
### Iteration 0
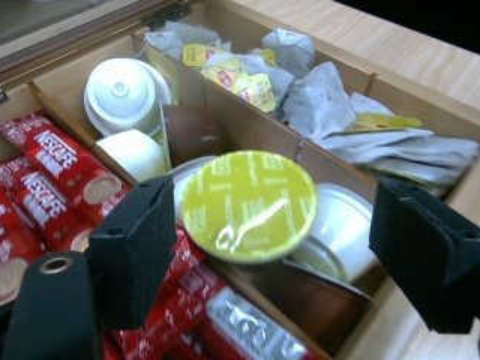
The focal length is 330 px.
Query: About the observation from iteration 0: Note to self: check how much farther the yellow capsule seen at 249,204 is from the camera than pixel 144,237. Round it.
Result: 2 inches

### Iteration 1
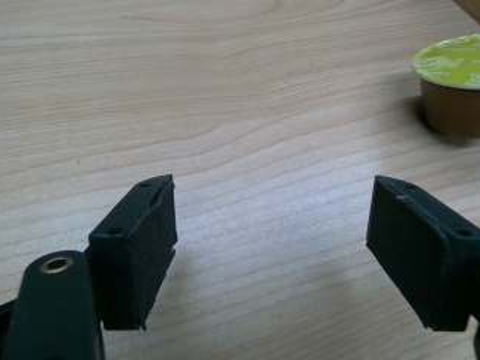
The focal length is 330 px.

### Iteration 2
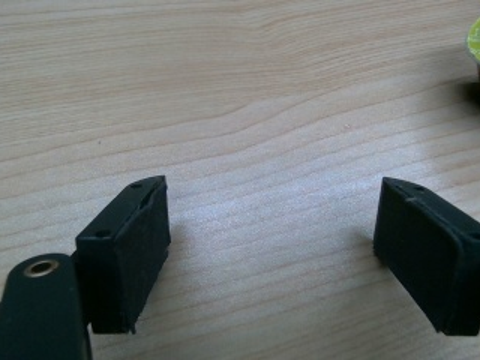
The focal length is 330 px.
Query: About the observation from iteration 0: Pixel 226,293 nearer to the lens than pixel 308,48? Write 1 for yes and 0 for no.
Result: 1
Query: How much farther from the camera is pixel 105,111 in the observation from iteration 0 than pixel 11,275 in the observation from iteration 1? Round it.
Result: 3 inches
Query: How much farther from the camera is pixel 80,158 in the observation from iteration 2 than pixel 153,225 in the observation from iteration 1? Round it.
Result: 2 inches
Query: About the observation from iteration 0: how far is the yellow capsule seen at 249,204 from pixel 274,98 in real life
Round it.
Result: 4 inches
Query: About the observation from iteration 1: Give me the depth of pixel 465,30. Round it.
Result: 8 inches
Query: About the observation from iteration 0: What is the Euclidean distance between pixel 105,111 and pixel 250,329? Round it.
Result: 6 inches
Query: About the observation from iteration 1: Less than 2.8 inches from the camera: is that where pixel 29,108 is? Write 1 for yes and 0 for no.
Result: 0
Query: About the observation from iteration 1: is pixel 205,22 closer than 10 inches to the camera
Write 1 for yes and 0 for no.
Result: 1
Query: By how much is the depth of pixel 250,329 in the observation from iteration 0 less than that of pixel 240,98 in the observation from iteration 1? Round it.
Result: 2 inches
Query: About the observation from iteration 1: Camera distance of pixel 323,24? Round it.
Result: 8 inches
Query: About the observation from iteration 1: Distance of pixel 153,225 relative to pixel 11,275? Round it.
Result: 3 inches
